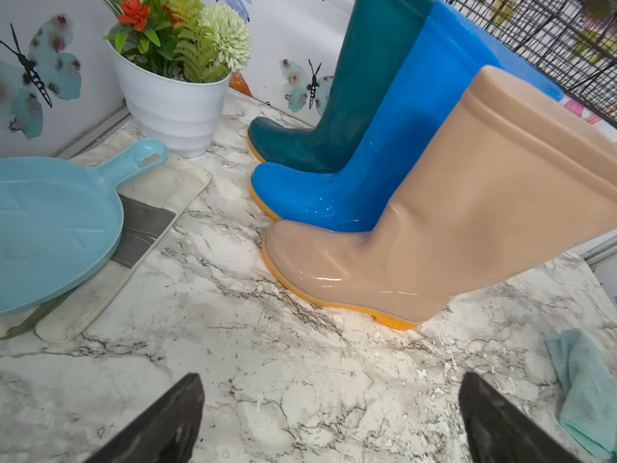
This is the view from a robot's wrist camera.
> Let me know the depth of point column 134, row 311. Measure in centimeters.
26.4
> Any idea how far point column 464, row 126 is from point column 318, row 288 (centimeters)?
21.2
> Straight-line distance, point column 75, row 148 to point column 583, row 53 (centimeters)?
85.9
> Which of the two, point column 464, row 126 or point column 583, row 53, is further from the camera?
point column 583, row 53
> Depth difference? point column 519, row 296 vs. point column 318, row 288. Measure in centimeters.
17.1
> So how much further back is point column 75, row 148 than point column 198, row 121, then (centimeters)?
5.9
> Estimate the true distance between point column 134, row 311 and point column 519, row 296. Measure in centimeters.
62.5
